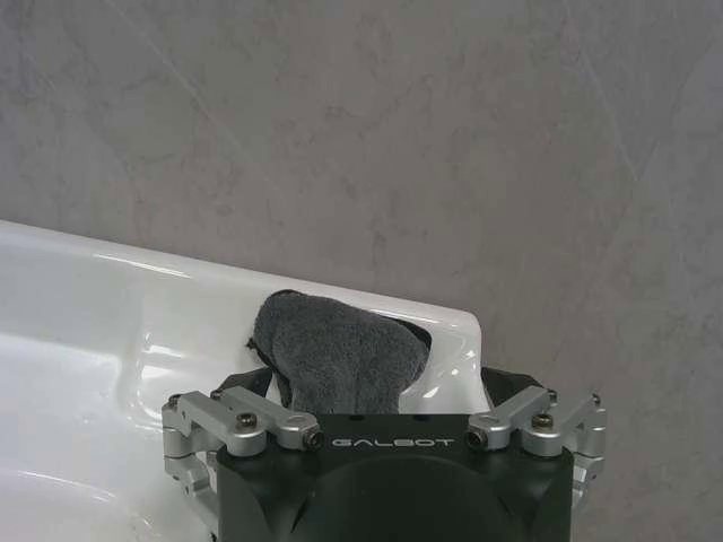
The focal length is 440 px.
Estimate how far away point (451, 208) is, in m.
0.290
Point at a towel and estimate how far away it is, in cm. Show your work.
Position in the image: (340, 353)
Edges: (251, 334), (411, 386)
Apparent span = √((411 - 251)² + (386 - 334)²) = 168 px
True span ≈ 9.6 cm
Depth = focal length · true span / apparent span = 440 · 9.6 / 168 = 25.1 cm
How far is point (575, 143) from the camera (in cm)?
27.7
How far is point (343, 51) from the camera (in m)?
0.251
